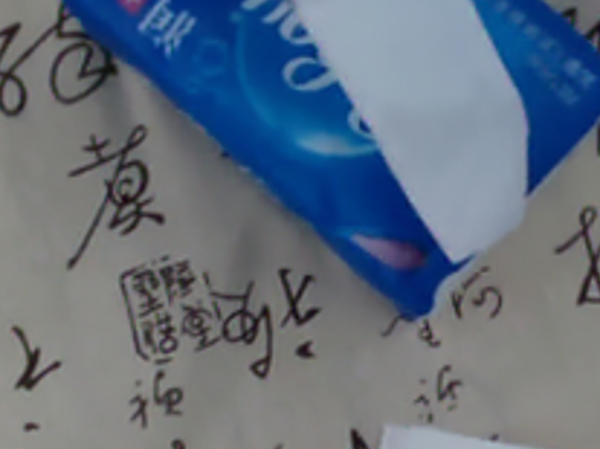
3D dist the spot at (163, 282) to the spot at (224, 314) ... 2 centimetres
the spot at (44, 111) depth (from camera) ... 41 centimetres
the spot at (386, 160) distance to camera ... 35 centimetres
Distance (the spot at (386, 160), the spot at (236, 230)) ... 7 centimetres
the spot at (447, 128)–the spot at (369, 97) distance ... 2 centimetres
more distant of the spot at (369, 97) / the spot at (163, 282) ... the spot at (163, 282)
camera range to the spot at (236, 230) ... 41 centimetres
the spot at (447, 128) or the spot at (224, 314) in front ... the spot at (447, 128)
